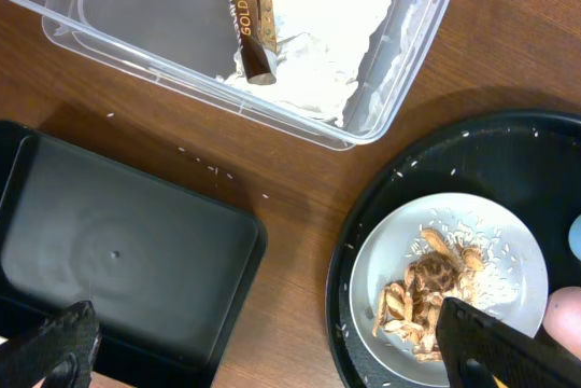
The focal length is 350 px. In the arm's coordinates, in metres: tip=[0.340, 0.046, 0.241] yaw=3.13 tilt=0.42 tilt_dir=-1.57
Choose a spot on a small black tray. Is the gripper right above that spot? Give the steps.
Small black tray: pixel (72, 230)
Where the gripper would land: (271, 220)
Offset right in the image ~ -0.199 m
Offset up in the image ~ -0.011 m
Image right, in the arm's axes = (cos(yaw), sin(yaw)) = (cos(3.13), sin(3.13)) = (-1.000, 0.012)
Image up, in the arm's axes = (-sin(yaw), cos(yaw)) = (-0.012, -1.000)
Move = offset right * image right + offset up * image up = -0.199 * (-1.000, 0.012) + (-0.011) * (-0.012, -1.000) = (0.199, 0.009) m
Target = tip + move = (0.340, 0.046) + (0.199, 0.009) = (0.539, 0.055) m
Length of the move = sqrt(0.199**2 + 0.009**2) = 0.199 m
Lined up (within 0.02 m)? 0.199 >= 0.02, so no
